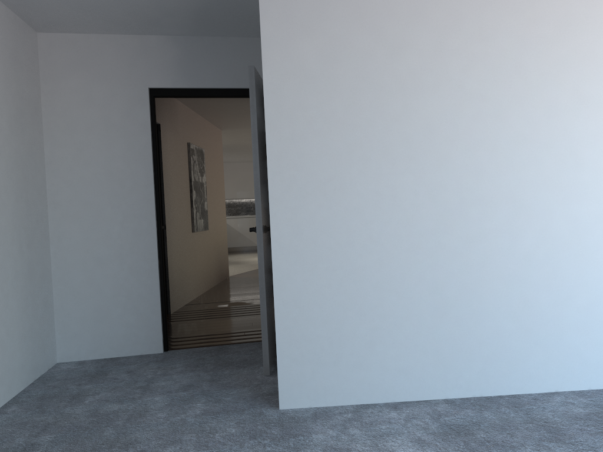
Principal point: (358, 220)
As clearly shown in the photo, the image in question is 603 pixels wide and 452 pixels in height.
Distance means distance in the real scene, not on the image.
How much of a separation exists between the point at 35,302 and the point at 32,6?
1.99 m

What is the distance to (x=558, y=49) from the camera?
2855mm

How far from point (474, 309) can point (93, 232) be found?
9.63 ft

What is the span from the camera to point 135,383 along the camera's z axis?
3.38 meters

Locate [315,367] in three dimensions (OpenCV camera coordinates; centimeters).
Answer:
(-23, 80, 283)

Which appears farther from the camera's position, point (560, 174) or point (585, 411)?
point (560, 174)

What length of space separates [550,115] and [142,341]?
3.38 meters

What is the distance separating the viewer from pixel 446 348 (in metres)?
2.86

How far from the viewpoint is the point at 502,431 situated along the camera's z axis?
243 cm

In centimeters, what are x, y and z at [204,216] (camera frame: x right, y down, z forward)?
(-216, -6, 728)

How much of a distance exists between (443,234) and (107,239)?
2.67 m

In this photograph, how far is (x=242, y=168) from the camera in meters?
14.6

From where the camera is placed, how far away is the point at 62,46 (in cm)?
392

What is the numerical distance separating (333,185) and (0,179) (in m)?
2.10

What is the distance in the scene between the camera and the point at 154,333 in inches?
161

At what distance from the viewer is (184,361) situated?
3.84 meters

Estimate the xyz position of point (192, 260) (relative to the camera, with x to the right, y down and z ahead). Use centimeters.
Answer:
(-214, 51, 666)

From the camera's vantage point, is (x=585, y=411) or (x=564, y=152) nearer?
(x=585, y=411)

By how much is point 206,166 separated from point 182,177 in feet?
4.32

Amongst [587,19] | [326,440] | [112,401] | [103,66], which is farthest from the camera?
[103,66]

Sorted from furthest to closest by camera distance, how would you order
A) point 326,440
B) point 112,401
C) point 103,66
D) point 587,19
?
1. point 103,66
2. point 112,401
3. point 587,19
4. point 326,440

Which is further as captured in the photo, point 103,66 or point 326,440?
point 103,66

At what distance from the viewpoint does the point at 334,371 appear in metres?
2.83
